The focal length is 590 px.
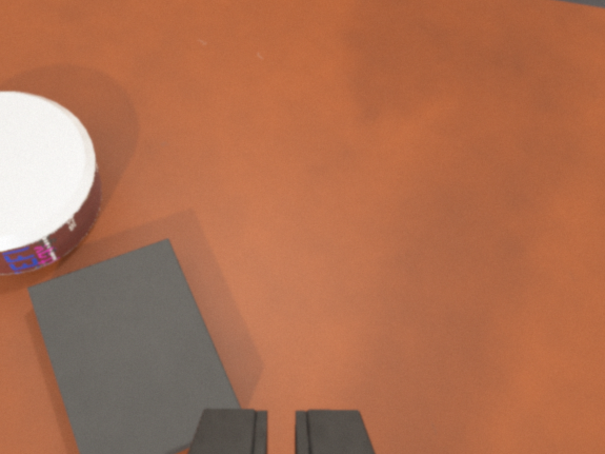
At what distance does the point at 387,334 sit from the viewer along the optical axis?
0.961 feet

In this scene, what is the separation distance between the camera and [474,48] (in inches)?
15.41

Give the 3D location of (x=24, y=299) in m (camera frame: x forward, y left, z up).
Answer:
(0.268, 0.129, -0.034)

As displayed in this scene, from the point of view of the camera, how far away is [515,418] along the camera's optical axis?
28.6 cm

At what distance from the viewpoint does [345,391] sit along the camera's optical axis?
0.908 feet

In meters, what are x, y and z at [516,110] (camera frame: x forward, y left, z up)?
(0.374, -0.130, 0.071)

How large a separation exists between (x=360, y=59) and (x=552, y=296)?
0.579 feet

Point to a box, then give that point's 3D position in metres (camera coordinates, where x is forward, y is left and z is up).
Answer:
(129, 359), at (0.244, 0.073, -0.056)

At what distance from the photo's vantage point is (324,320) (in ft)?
0.952

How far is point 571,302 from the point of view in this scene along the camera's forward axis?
320 mm

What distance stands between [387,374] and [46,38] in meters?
0.266

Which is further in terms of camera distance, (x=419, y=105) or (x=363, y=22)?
(x=363, y=22)

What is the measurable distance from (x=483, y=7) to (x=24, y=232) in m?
0.327

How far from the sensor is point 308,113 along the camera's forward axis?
34.5 cm

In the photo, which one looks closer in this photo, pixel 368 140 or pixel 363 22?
pixel 368 140

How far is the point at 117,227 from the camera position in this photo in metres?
0.292

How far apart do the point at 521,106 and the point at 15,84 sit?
29.8 centimetres

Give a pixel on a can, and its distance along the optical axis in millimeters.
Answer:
(1, 182), 254 millimeters
